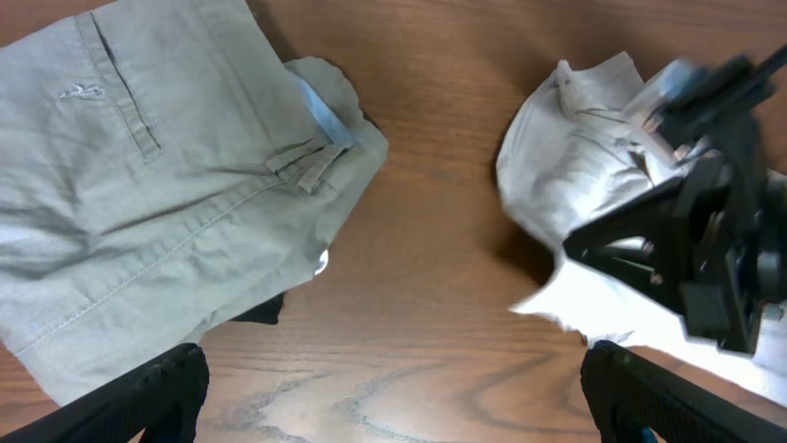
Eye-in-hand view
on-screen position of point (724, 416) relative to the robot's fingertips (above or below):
below
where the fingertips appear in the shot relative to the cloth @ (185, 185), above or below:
below
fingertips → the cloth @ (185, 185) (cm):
21.6
